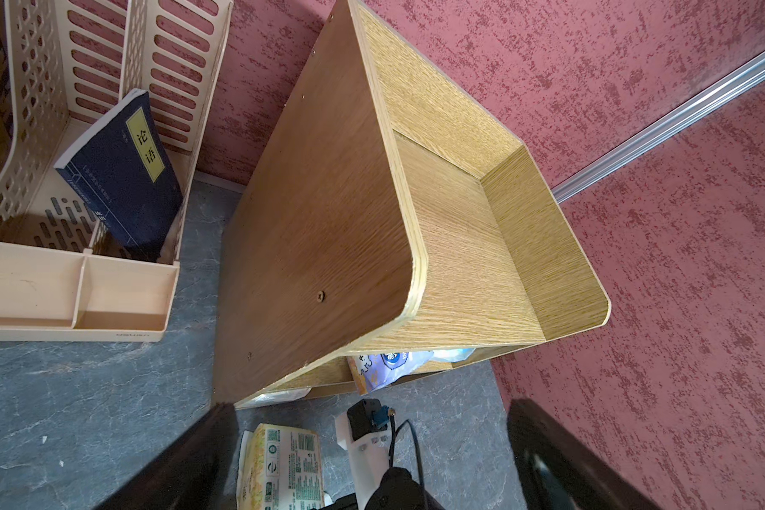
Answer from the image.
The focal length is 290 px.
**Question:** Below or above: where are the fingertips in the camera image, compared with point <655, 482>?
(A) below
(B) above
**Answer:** (B)

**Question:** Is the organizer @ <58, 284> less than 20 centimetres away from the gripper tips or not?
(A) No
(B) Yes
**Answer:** (A)

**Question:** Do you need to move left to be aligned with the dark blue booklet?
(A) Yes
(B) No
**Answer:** (A)

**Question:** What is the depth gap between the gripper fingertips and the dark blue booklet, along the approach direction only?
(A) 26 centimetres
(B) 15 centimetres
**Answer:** (A)

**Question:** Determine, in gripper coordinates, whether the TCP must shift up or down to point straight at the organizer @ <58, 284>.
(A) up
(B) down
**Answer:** (B)

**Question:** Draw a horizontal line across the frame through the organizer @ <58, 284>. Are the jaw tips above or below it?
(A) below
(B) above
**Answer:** (A)

